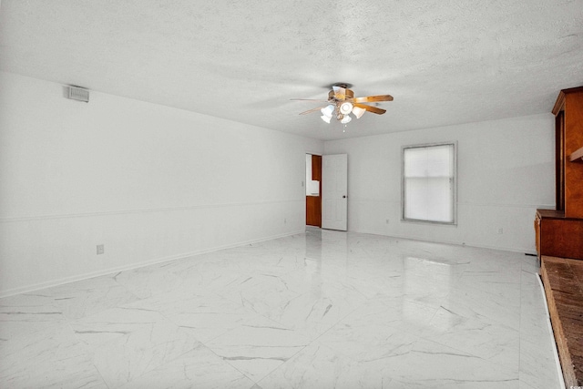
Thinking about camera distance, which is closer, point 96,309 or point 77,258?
point 96,309

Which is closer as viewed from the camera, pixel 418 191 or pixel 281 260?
pixel 281 260

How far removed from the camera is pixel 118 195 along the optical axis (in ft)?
13.3

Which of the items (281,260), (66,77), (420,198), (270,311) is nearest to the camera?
(270,311)

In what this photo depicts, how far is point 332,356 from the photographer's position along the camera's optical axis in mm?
2059

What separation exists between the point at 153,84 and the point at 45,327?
2.76m

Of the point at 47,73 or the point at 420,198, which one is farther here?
the point at 420,198

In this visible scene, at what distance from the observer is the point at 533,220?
514 centimetres

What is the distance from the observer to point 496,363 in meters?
1.99

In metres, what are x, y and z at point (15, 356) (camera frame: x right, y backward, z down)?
(-1.96, -2.04, 1.15)

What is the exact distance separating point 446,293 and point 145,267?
13.2 ft

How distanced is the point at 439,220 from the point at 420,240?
0.58 meters

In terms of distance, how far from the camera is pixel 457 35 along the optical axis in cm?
237

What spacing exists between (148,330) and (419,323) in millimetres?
2327

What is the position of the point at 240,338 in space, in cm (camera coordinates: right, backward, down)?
(-40, -229, 114)

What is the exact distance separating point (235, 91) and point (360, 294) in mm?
2961

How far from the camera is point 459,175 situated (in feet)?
19.3

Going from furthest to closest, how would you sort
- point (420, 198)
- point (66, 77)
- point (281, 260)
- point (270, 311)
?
point (420, 198) > point (281, 260) > point (66, 77) > point (270, 311)

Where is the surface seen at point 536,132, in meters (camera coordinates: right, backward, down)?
(4.28, -5.04, -1.08)

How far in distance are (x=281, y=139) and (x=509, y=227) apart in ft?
15.9

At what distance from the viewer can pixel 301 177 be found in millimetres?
7215

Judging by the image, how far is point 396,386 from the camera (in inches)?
69.0

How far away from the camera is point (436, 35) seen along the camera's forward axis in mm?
2385
